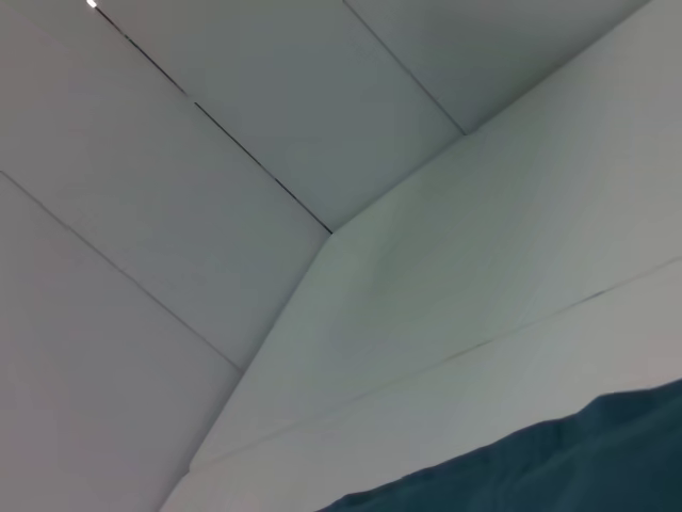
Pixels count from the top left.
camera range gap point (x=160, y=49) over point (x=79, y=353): 9 inches
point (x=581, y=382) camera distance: 16 inches
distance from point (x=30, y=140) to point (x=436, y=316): 29 inches
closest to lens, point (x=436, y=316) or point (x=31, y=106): point (x=436, y=316)
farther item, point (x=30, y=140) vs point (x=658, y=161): point (x=30, y=140)
